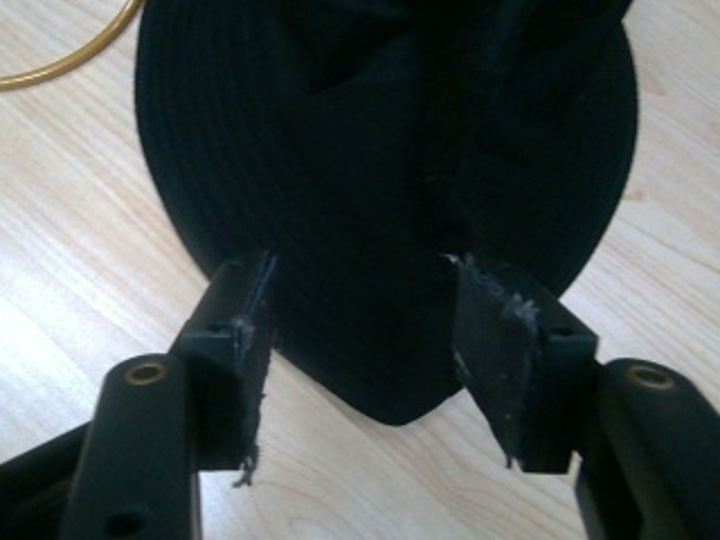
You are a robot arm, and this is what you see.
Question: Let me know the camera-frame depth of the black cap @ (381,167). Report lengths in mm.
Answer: Around 213mm.

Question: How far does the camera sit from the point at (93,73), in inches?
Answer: Around 8.8in.

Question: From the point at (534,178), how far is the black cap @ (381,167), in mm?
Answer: Roughly 79mm in a straight line.

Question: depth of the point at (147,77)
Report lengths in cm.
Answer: I'd estimate 22.0cm.

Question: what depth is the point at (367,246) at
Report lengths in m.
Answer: Depth: 0.214m.

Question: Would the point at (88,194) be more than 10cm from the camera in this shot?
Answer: yep

